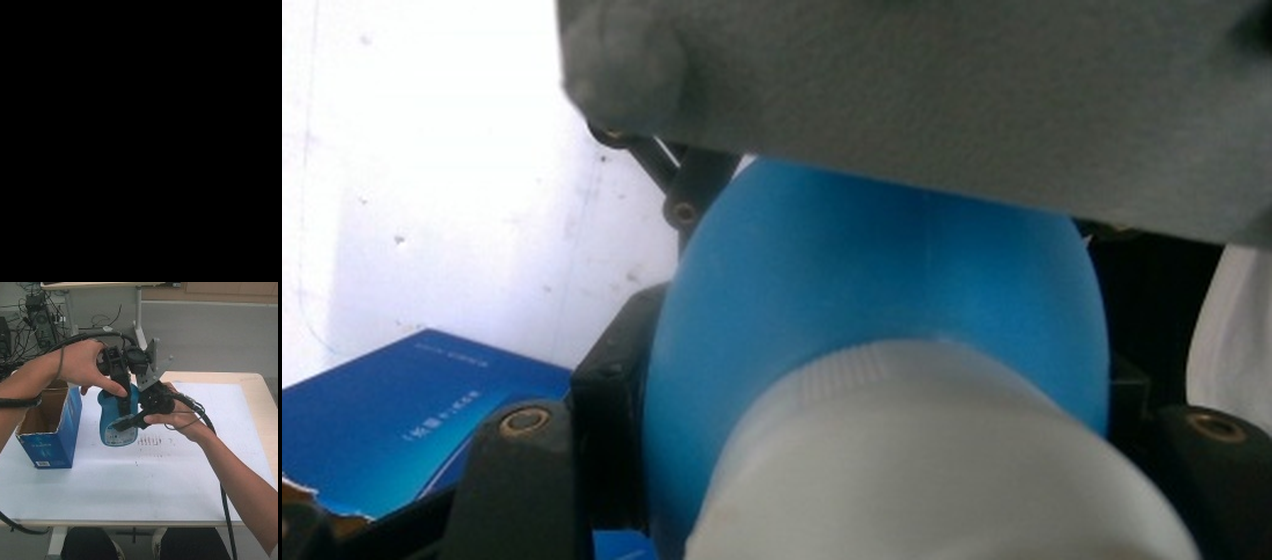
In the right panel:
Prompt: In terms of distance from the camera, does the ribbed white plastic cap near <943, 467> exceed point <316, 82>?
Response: No.

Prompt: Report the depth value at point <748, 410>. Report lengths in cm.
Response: Its depth is about 7 cm.

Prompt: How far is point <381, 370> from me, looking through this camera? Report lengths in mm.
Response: It's roughly 297 mm from the lens.

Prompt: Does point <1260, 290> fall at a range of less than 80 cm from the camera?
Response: Yes.

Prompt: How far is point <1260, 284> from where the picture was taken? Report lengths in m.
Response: It's roughly 0.38 m from the lens.

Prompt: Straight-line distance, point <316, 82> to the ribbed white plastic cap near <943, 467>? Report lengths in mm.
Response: Somewhere around 428 mm.

